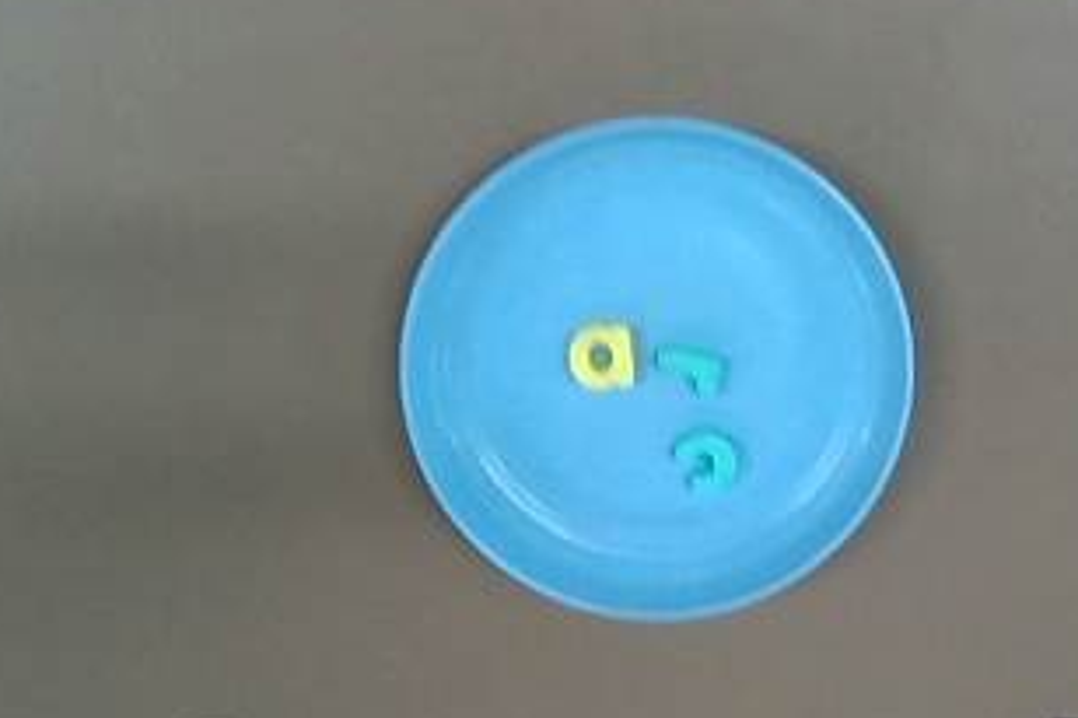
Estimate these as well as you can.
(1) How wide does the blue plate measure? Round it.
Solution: 20 cm
